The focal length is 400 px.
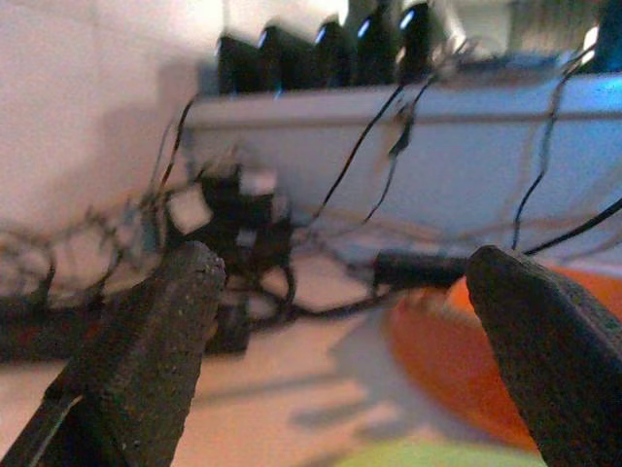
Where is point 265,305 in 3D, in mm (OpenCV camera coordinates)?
(-50, 74, 406)

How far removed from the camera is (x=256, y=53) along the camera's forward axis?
0.615 m

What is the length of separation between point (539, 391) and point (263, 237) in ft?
1.446

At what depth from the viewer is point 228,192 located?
50.5 centimetres

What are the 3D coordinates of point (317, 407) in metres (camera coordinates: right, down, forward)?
(0.003, 0.120, 0.272)

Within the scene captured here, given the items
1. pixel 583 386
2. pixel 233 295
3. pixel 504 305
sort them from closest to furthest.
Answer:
pixel 583 386 → pixel 504 305 → pixel 233 295

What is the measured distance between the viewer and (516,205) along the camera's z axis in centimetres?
43.4

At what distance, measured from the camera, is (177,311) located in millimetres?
75

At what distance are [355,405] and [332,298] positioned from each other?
0.563 feet

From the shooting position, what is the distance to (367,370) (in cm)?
31.2

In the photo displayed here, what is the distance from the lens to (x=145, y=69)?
1.879ft

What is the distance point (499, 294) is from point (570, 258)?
1.394 ft

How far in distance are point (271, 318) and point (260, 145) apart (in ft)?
1.000

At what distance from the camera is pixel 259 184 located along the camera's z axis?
511mm

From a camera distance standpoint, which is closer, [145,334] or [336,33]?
[145,334]

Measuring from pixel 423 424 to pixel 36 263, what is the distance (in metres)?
0.452

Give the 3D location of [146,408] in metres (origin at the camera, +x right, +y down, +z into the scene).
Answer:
(-0.027, 0.028, 0.064)

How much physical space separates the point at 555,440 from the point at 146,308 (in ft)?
0.249

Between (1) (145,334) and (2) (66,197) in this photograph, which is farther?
(2) (66,197)

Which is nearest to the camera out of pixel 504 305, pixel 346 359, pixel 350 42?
pixel 504 305

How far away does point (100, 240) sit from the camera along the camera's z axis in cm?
53.5

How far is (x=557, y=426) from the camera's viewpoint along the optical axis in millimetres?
67

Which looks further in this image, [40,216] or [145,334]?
[40,216]
